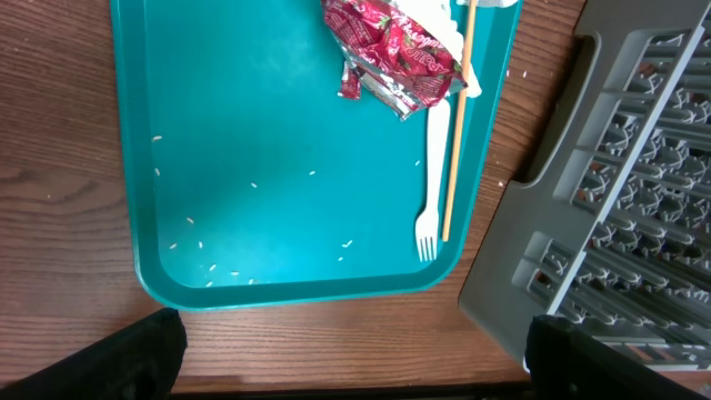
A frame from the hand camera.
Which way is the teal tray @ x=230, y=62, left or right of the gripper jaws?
Left.

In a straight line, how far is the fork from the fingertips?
0.263 meters.

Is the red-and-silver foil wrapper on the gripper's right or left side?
Right.

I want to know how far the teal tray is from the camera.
0.260 meters.

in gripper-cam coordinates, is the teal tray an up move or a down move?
Up.

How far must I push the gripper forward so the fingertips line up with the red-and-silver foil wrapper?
0.197 meters.

